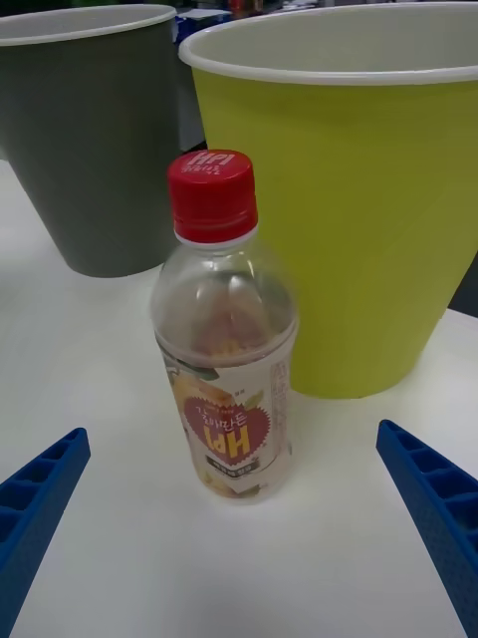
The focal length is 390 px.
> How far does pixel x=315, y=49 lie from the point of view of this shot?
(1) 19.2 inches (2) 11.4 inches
(2)
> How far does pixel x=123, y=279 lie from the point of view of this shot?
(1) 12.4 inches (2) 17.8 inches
(2)
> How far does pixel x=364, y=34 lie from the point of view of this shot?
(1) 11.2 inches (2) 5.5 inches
(1)
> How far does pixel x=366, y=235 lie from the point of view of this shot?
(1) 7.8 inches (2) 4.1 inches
(1)
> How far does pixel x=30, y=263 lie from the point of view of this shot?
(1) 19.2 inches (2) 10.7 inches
(1)
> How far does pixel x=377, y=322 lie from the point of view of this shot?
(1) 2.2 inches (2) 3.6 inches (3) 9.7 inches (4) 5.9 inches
(3)
